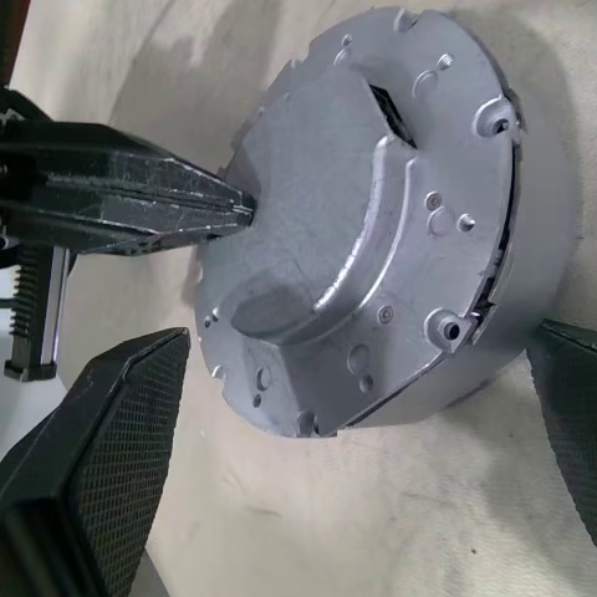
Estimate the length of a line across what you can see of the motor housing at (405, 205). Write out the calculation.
Physical span: about 9.0 cm
Edges: (219, 378), (519, 101)
Span in the image = sqrt((519 - 219)^2 + (378 - 101)^2) = 408 px
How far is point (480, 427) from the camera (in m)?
0.11
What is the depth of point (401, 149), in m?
0.09
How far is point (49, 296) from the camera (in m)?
0.15
